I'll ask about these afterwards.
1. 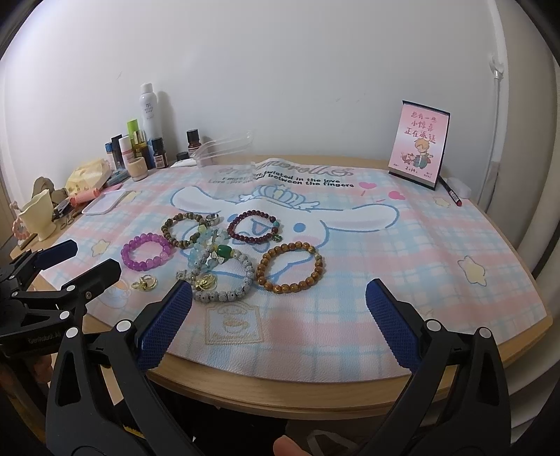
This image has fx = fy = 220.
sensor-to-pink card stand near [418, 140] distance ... 12.7 inches
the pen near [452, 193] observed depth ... 12.2 inches
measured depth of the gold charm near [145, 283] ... 7.2 inches
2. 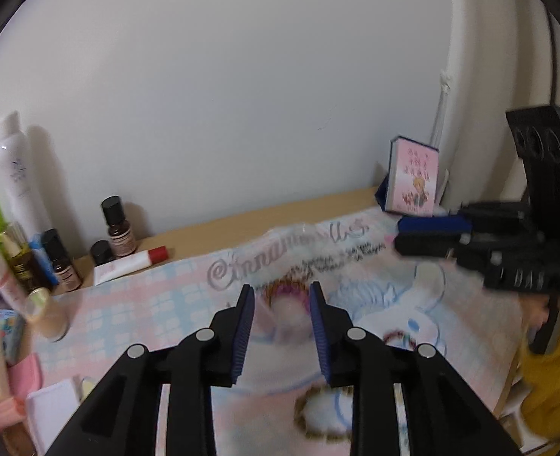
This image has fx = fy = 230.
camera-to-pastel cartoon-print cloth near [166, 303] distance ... 8.9 inches
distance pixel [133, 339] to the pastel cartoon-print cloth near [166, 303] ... 2.3 inches
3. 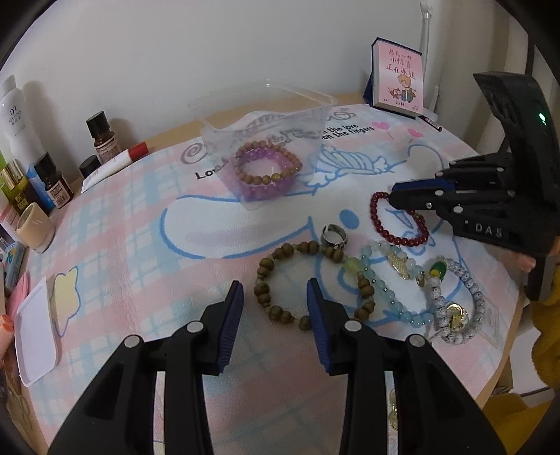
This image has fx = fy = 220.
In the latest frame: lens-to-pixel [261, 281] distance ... 5.2 inches
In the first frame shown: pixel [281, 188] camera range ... 13.5 inches
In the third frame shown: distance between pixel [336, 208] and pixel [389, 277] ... 2.8 inches
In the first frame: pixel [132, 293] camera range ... 6.9 inches
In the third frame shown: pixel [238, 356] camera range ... 4.1 inches
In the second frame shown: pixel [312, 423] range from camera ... 5.6 inches
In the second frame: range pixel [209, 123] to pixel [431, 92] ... 25.9 inches
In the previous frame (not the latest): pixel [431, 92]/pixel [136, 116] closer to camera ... Pixel [136, 116]
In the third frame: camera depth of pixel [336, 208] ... 6.7 inches
